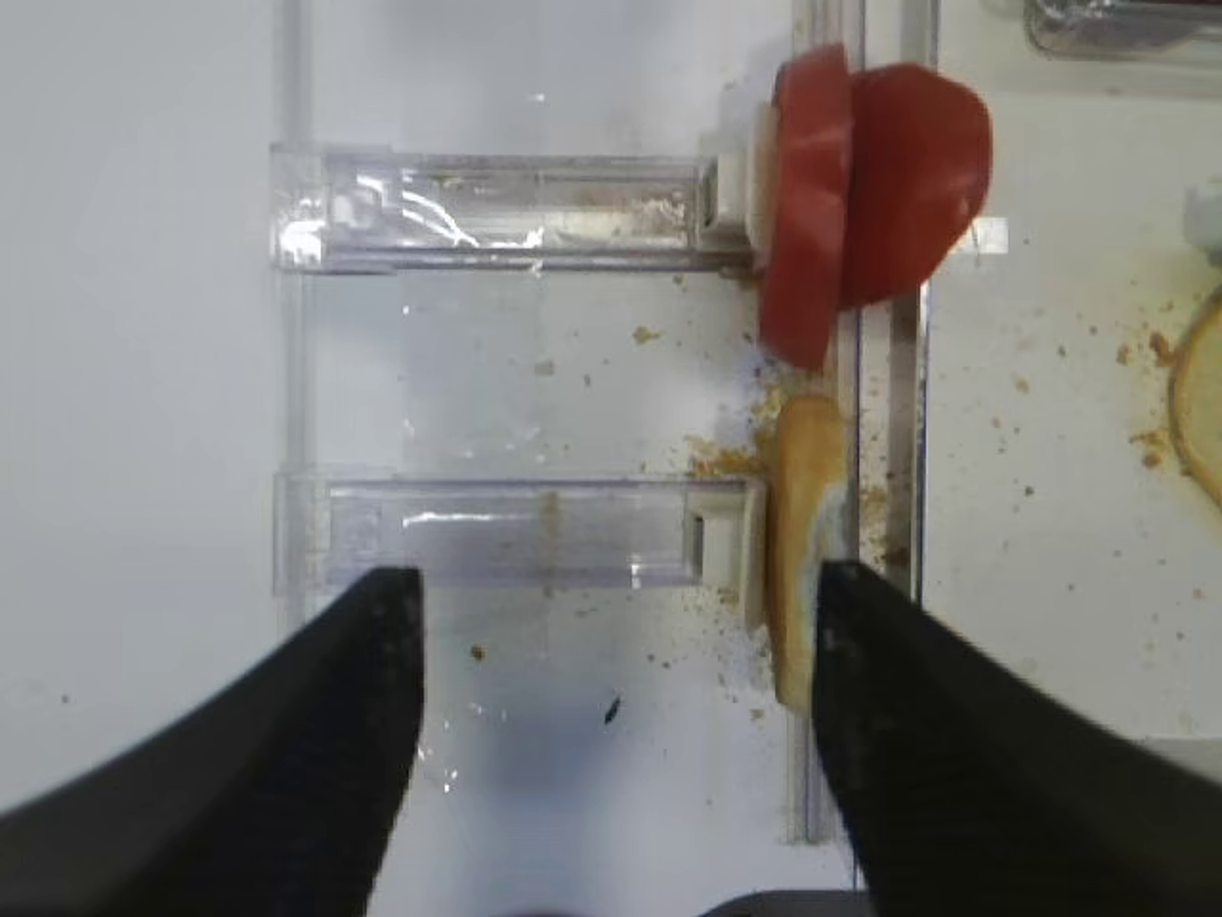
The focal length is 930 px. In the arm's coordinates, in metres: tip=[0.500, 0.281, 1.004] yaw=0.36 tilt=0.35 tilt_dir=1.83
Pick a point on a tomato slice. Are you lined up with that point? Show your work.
Tomato slice: at (923, 132)
Spot straight below the gripper: (590, 488)
Offset right in the image: about 0.080 m
Offset up in the image: about 0.094 m
Image right, in the arm's axes = (cos(yaw), sin(yaw)) = (cos(0.36), sin(0.36)) = (0.936, 0.352)
Image up, in the arm's axes = (-sin(yaw), cos(yaw)) = (-0.352, 0.936)
Move = offset right * image right + offset up * image up = 0.080 * (0.936, 0.352) + 0.094 * (-0.352, 0.936) = (0.042, 0.116) m
Goal = tip + move = (0.500, 0.281) + (0.042, 0.116) = (0.542, 0.397) m
Distance to move = sqrt(0.042^2 + 0.116^2) = 0.123 m
Lined up (within 0.02 m)? 0.123 >= 0.02, so no
